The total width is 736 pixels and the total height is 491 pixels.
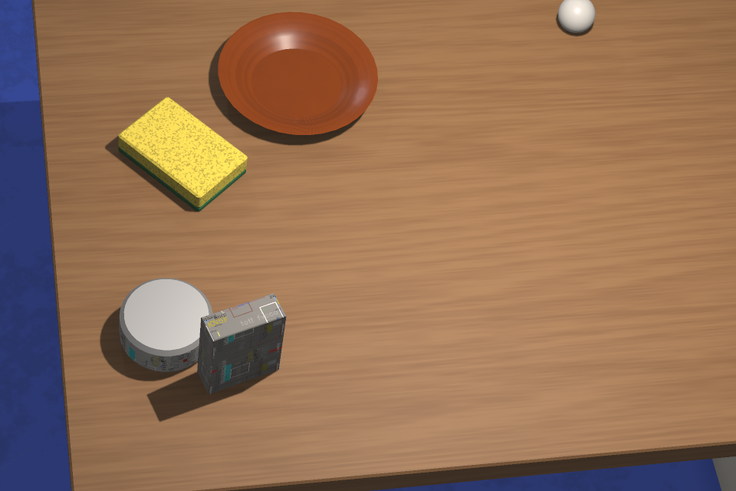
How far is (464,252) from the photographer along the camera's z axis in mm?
1815

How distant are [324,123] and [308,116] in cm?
2.3

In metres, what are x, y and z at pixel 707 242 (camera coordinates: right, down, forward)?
(0.338, -0.003, 1.856)

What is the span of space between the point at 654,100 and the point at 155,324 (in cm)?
60.4

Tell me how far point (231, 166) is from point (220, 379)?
23.9 centimetres

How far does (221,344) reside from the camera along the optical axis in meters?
1.629

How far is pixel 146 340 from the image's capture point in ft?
5.498

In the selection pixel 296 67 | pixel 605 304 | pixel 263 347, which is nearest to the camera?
pixel 263 347

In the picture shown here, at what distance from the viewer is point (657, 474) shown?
2.505m

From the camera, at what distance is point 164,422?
5.478ft

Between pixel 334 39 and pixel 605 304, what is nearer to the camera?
pixel 605 304

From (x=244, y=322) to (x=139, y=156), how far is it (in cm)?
26.6

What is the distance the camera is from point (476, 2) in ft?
6.586

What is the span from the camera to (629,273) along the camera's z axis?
182.3 cm

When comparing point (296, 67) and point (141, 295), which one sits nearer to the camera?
point (141, 295)

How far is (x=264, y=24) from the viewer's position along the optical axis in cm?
193.1

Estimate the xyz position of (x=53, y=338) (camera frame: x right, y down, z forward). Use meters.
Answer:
(-0.426, 0.126, 2.520)

